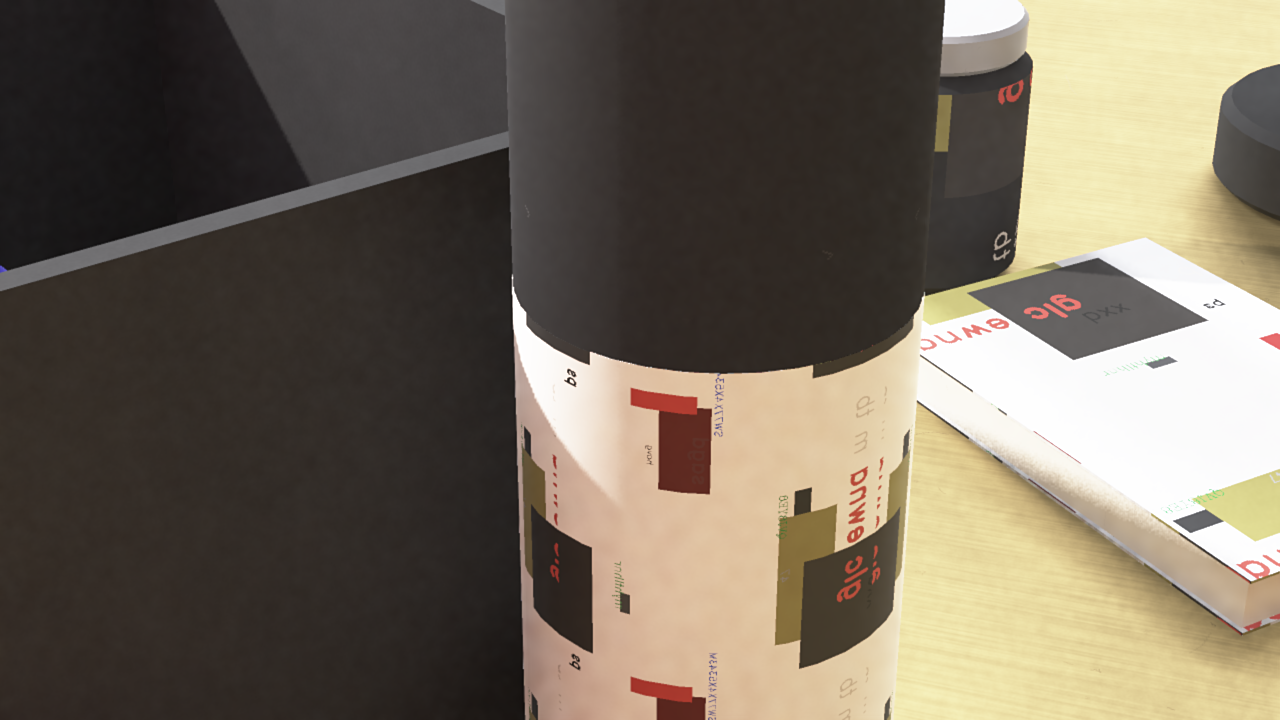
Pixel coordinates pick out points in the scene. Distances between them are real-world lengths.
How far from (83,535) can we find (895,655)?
183 mm

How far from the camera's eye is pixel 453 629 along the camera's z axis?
52.0cm

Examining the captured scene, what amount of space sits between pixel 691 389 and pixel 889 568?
7.5 centimetres

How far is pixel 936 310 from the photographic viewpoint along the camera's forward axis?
73.8 cm

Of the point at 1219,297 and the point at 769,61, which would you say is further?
the point at 1219,297

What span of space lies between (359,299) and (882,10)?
5.57 inches

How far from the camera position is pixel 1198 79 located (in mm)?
996

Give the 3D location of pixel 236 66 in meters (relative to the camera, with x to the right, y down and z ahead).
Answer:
(-0.133, -0.097, 0.692)

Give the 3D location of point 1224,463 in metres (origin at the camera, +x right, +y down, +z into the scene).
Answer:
(0.180, 0.032, 0.646)

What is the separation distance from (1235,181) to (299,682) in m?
0.515

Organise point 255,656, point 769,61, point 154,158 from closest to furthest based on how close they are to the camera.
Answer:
point 769,61 → point 255,656 → point 154,158

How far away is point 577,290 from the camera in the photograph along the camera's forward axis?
414mm

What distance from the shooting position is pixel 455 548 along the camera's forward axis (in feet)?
1.674

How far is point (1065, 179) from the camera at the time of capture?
88.9 cm

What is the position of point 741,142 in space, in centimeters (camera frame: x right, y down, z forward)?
(1.9, -4.0, 38.7)

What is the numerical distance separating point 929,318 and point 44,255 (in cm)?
31.2

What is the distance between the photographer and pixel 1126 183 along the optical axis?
2.906 ft

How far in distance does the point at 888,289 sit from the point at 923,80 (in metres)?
0.042

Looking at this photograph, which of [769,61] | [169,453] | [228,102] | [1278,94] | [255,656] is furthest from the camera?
[1278,94]

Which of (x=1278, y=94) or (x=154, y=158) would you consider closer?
(x=154, y=158)

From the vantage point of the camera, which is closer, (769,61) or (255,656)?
(769,61)

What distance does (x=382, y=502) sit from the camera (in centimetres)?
49.0

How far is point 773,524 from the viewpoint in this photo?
0.428m
